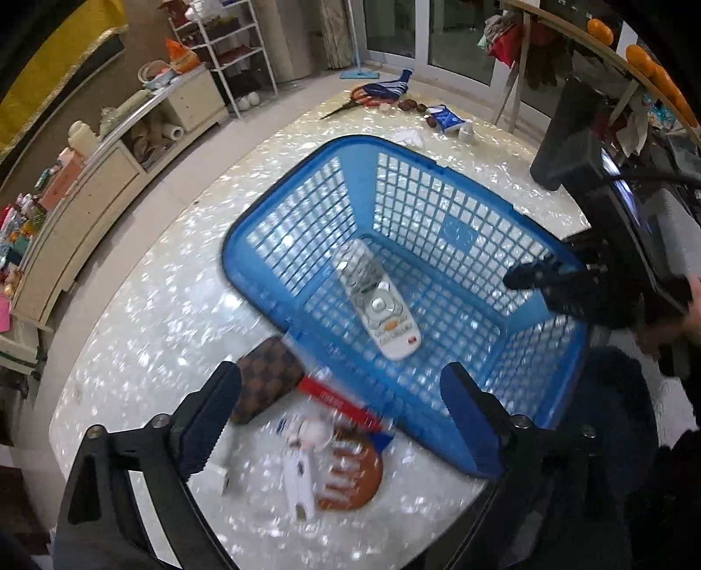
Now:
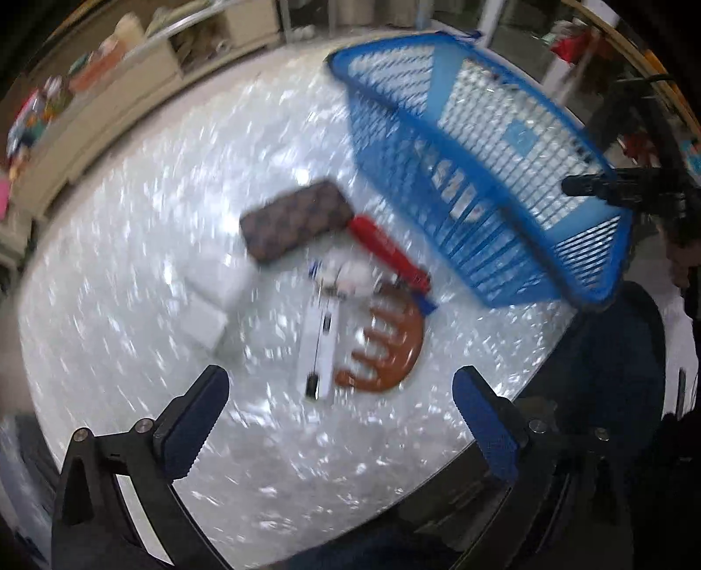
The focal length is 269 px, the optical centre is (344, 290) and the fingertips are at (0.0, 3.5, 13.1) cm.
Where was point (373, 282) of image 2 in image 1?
[329, 433]
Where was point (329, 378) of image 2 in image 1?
[312, 505]
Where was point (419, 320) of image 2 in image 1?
[375, 455]
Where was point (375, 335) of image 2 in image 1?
[341, 470]
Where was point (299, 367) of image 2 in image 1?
[288, 498]
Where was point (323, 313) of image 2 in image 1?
[297, 460]
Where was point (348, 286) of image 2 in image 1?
[308, 445]
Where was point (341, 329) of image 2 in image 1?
[314, 469]
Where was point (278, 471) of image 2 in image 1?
[293, 563]
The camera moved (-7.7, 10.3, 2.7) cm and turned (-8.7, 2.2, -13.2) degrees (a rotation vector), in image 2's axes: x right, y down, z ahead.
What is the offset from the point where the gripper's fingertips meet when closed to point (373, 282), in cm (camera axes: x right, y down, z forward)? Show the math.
In image 1: (329, 433)
Lens distortion: too large to triangulate
Estimated depth ~ 22.7 cm
Right of the camera = (x - centre x) * depth / focal length = (373 - 344) * 22.7 / 269 = 2.4 cm
Down from the camera = (y - centre y) * depth / focal length = (282 - 290) * 22.7 / 269 = -0.7 cm
Offset = (right, down, depth) - fingertips = (2.4, -0.7, 22.7) - (0.0, 3.5, 13.1) = (2.4, -4.2, 9.6) cm
Between the fingers? no
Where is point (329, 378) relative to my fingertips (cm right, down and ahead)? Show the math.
In image 1: (312, 505)
Lens distortion: too large to triangulate
Estimated depth ~ 21.7 cm
Right of the camera ~ -1.3 cm
Down from the camera ~ 7.3 cm
Offset = (right, down, depth) - fingertips = (-1.3, 7.3, 21.7) - (0.0, 3.5, 13.1) = (-1.3, 3.8, 8.6) cm
Between the fingers? no
